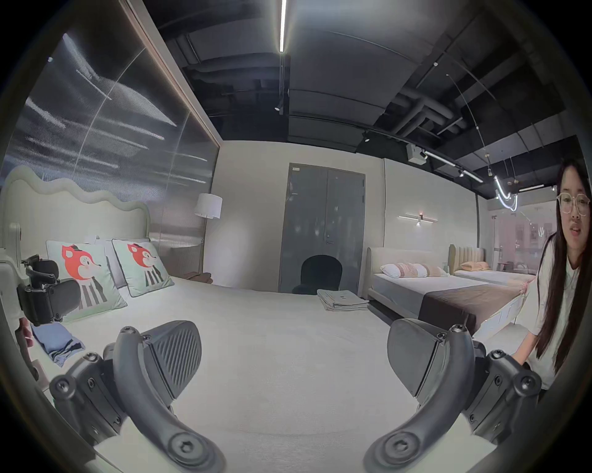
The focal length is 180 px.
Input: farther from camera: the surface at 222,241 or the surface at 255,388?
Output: surface at 222,241
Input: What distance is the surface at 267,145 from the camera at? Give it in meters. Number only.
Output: 3.0
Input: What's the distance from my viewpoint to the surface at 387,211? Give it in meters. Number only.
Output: 3.1
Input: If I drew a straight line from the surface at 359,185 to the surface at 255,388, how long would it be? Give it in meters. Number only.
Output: 3.3
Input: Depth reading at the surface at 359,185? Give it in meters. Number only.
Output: 3.1
